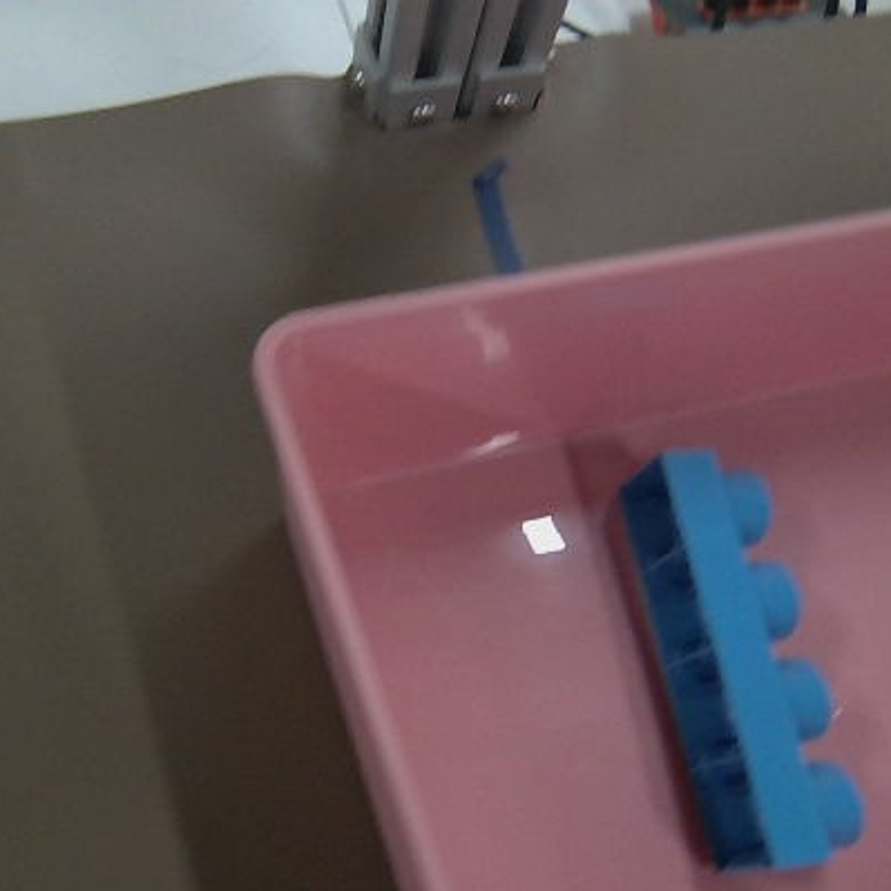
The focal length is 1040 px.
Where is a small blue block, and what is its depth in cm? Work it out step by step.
Location: (775, 809)
Endpoints: (679, 451), (797, 865)
Span in the image = √((797 − 679)² + (865 − 451)²) = 430 px
True span ≈ 12.5 cm
Distance = focal length × true span / span in the image = 1040 × 12.5 / 430 = 30.2 cm
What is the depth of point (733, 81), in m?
0.421
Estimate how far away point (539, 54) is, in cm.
37.4
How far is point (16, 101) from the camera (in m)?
0.501
